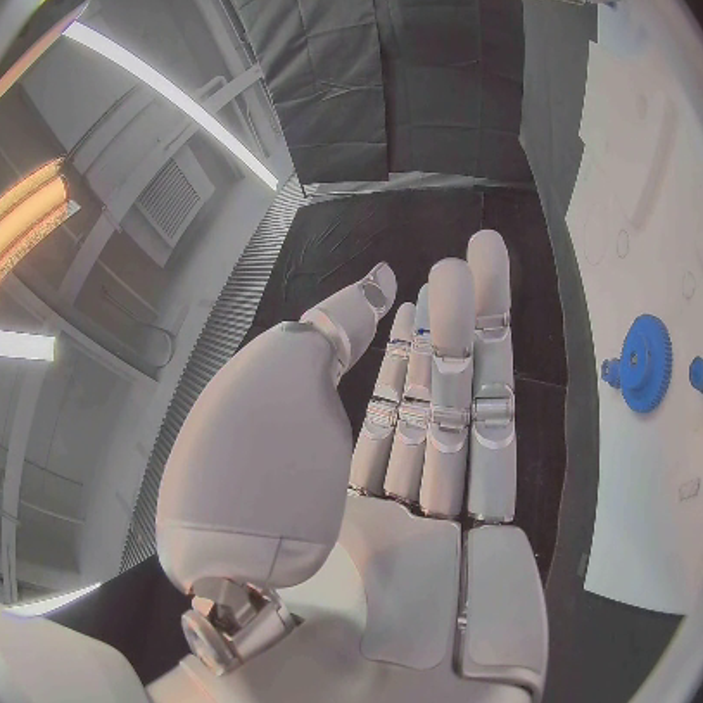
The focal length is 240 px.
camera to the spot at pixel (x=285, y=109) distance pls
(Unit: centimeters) I'd estimate 91.8 centimeters.
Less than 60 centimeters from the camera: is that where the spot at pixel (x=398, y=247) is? no
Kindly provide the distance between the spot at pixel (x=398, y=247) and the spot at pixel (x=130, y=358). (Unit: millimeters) Estimated: 1614 millimeters.
